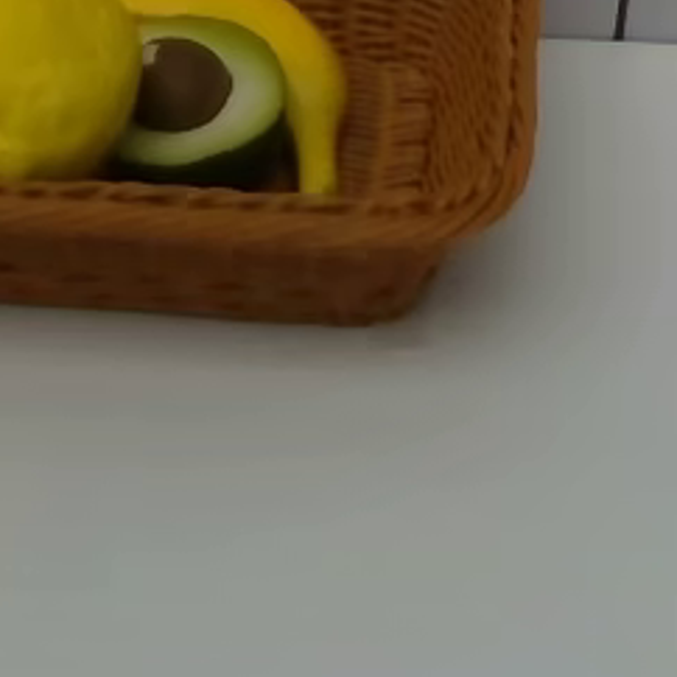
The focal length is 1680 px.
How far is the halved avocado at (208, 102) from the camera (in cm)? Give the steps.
Actual span ≈ 5.0 cm
Opposite edges: (137, 97), (285, 108)
Span in pixels = √((285 - 137)² + (108 - 97)²) = 148 px
Distance from the camera = focal length × actual span / span in pixels = 1680 × 5.0 / 148 = 56.8 cm
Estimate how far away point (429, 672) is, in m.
0.466
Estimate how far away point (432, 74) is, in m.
0.641
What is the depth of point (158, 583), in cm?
48.8
